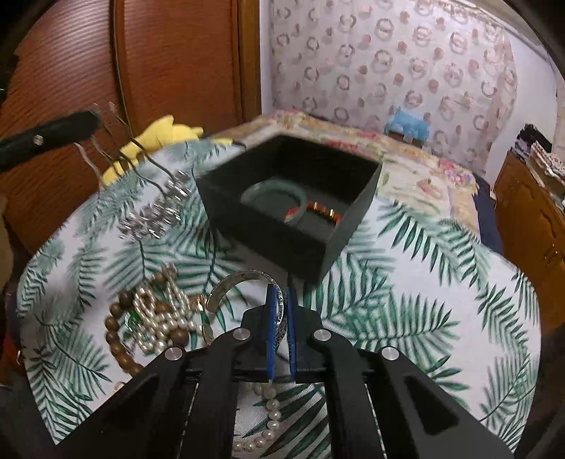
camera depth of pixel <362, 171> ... 8.1 in
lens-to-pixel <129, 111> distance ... 24.4 in
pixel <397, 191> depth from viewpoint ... 29.5 in
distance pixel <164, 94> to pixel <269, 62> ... 60.5 in
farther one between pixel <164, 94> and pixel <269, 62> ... Pixel <269, 62>
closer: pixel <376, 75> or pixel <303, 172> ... Pixel <303, 172>
